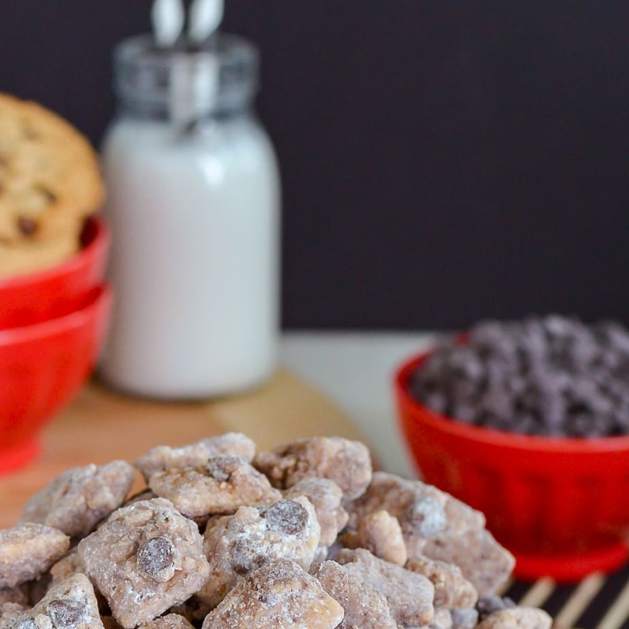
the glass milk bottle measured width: 70 mm
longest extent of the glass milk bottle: 145 mm
